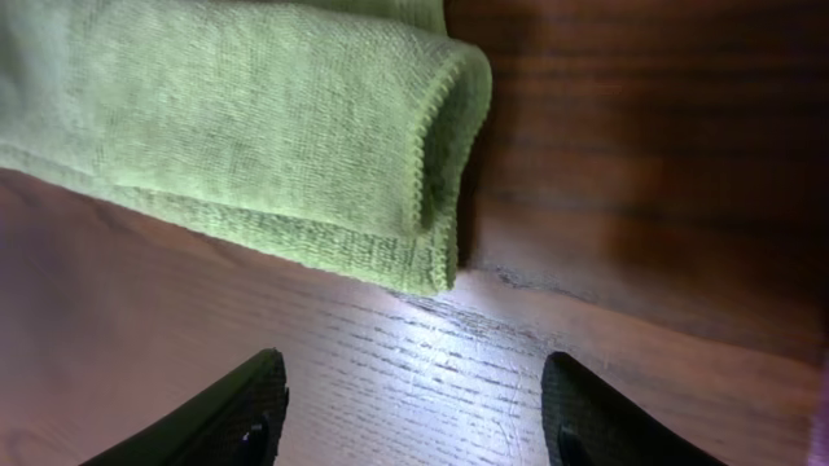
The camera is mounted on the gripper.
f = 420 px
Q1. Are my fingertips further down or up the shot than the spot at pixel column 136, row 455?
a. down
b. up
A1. b. up

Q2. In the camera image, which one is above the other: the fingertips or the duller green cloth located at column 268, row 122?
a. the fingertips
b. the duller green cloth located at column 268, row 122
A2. b. the duller green cloth located at column 268, row 122

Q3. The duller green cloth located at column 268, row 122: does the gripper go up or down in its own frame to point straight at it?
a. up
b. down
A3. a. up

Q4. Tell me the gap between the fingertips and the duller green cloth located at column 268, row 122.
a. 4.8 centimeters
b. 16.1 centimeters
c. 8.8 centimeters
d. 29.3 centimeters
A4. c. 8.8 centimeters

